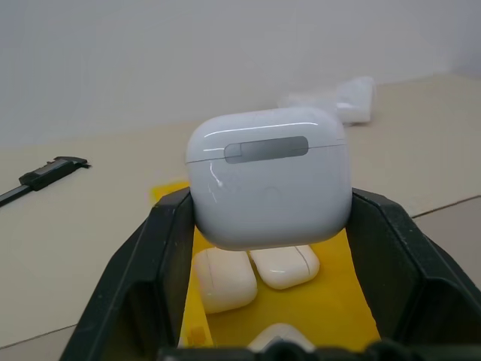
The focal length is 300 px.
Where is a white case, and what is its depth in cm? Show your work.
Pixel: (269, 178)
Opposite edges: (190, 188), (348, 169)
Span in pixels = √((348 − 190)² + (188 − 169)²) = 159 px
Real span ≈ 4.8 cm
Depth = focal length × real span / span in pixels = 300 × 4.8 / 159 = 9.1 cm
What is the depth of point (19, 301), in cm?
20.6
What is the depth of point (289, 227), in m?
0.089
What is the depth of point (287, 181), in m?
0.088
